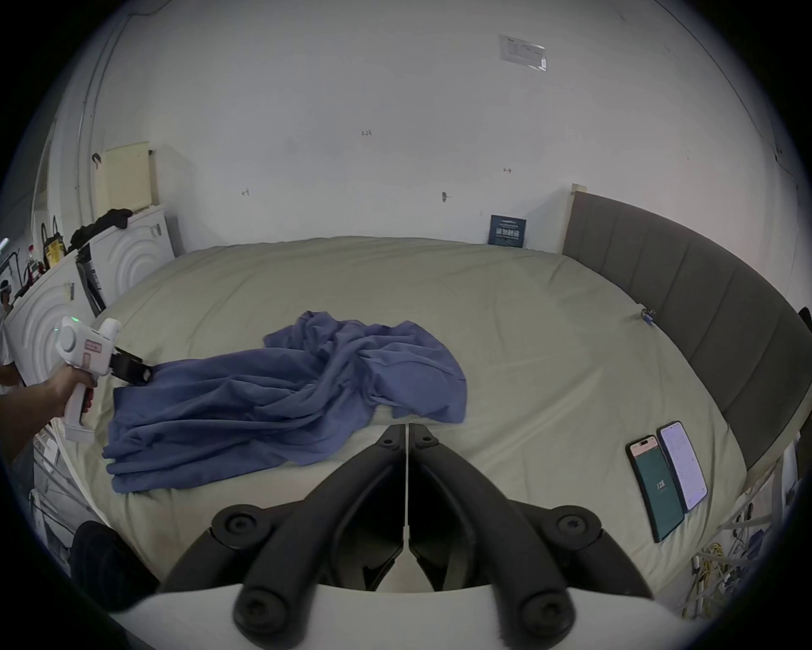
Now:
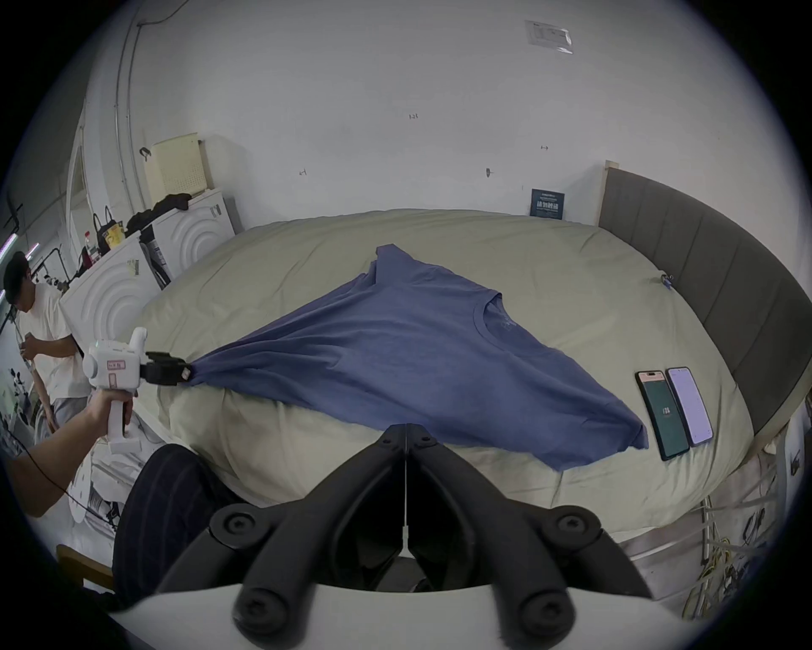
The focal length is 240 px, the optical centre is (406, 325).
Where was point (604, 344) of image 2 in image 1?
[591, 412]
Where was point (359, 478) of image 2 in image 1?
on the gripper
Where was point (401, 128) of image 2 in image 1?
[352, 145]
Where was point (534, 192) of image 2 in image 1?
[494, 218]
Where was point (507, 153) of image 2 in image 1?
[466, 176]
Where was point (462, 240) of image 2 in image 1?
[411, 276]
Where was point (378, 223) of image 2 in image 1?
[318, 253]
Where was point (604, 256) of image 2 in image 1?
[576, 290]
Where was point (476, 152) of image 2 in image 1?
[433, 174]
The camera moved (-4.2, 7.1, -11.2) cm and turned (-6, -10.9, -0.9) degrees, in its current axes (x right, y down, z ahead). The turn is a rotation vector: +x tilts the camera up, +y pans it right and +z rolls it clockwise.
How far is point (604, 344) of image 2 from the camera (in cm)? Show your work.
Same point in image 1: (591, 412)
Lens distortion: too large to triangulate
Depth ≈ 33.6 cm
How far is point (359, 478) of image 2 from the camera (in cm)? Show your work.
Same point in image 1: it moves with the camera, so can't triangulate
Depth ≈ 6.7 cm
